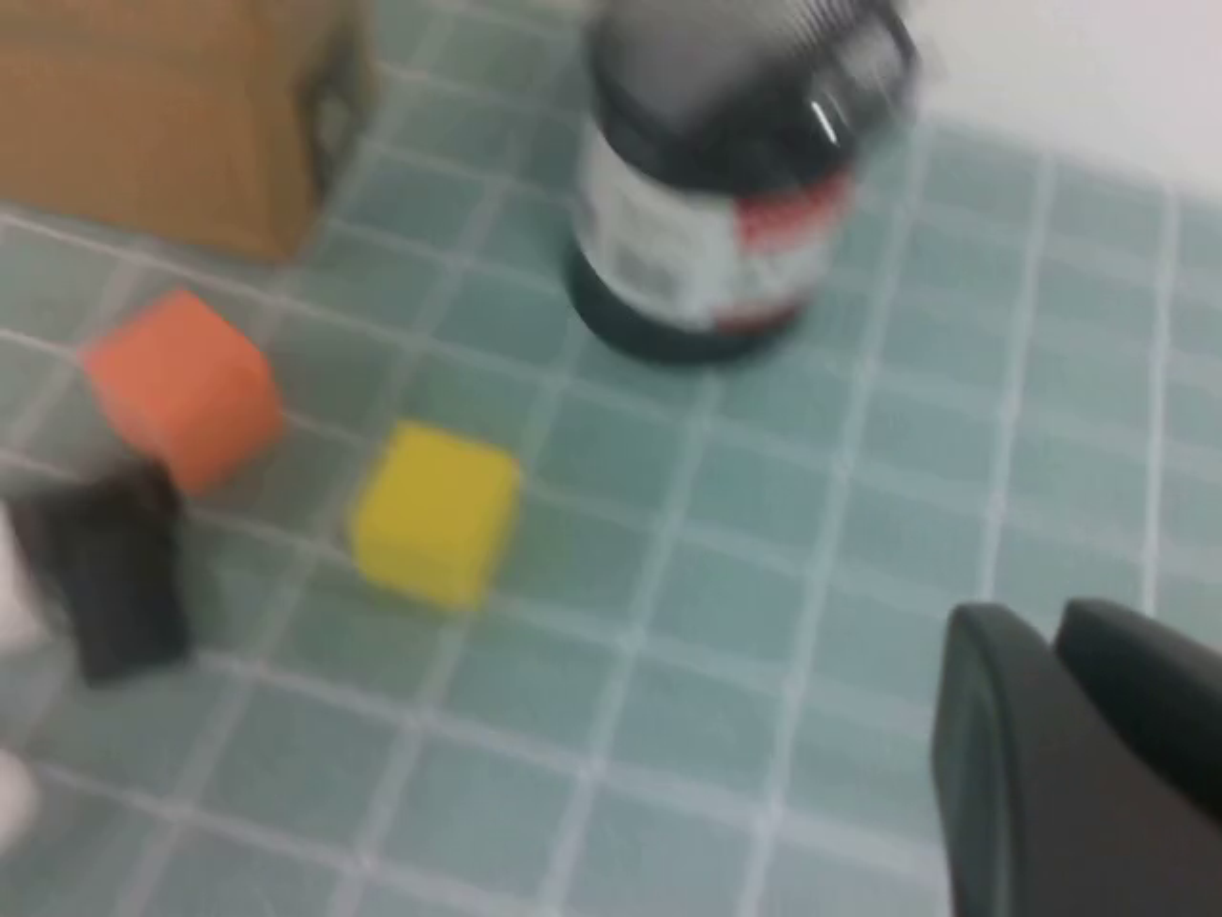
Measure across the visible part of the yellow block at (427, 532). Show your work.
Physical size ≈ 5.1 cm
Edge pixels: (408, 592), (459, 438)
Size in the image = √((459 − 408)² + (592 − 438)²) = 162 px
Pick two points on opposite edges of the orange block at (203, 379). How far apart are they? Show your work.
Physical size ≈ 5.3 cm
Edge pixels: (120, 437), (253, 346)
Size in the image = √((253 − 120)² + (437 − 346)²) = 161 px
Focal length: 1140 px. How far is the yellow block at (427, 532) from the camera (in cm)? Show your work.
Depth = focal length × physical size ÷ size in the image = 1140 × 5.1 ÷ 162 = 35.9 cm
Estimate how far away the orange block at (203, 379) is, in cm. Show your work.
Depth = focal length × physical size ÷ size in the image = 1140 × 5.3 ÷ 161 = 37.5 cm
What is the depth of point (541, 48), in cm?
59.5
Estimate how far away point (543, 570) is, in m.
0.387
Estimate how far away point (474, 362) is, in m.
0.445
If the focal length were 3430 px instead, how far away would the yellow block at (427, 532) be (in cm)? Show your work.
Depth = focal length × physical size ÷ size in the image = 3430 × 5.1 ÷ 162 = 108.0 cm
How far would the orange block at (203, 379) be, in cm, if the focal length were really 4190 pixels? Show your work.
Depth = focal length × physical size ÷ size in the image = 4190 × 5.3 ÷ 161 = 137.9 cm
